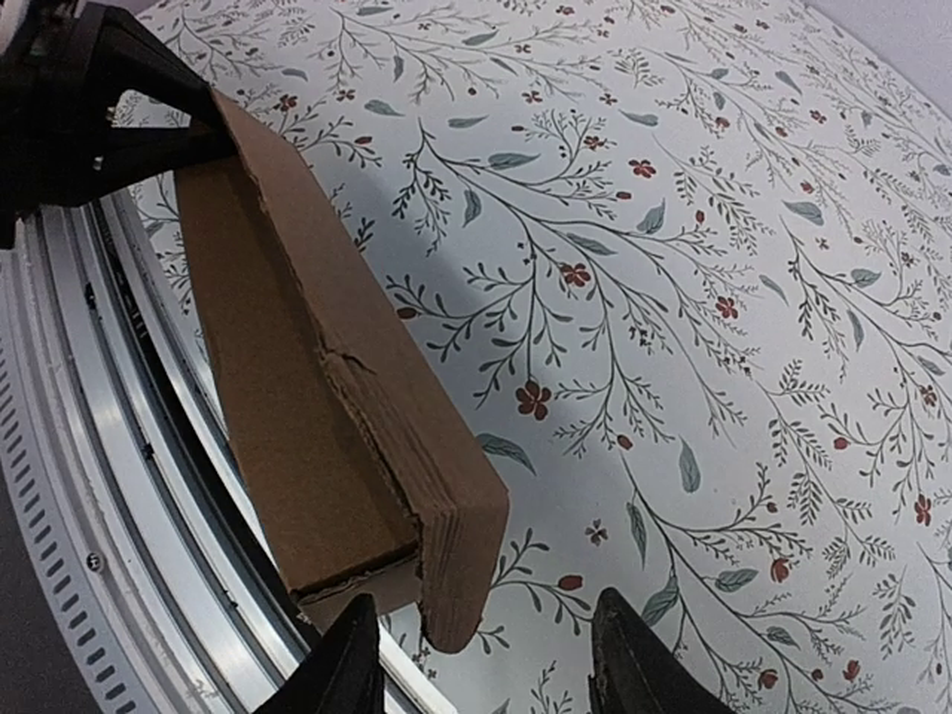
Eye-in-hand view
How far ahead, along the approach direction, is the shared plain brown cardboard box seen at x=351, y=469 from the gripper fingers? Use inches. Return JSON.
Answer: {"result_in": 1.2}
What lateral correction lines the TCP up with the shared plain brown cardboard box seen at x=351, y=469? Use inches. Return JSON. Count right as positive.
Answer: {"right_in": -1.2}
